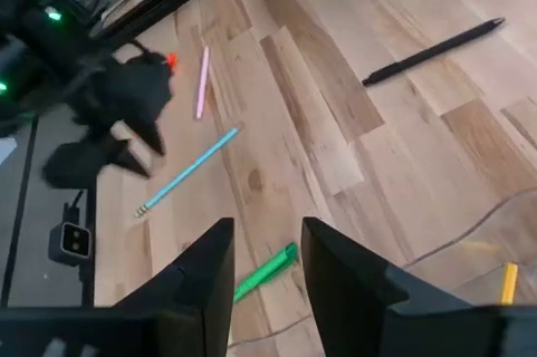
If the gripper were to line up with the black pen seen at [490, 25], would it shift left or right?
right
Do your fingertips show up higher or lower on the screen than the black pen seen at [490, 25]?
lower
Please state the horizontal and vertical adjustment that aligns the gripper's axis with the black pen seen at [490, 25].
right by 24.5 centimeters, up by 6.6 centimeters
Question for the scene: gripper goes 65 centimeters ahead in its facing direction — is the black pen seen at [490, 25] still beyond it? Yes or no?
no
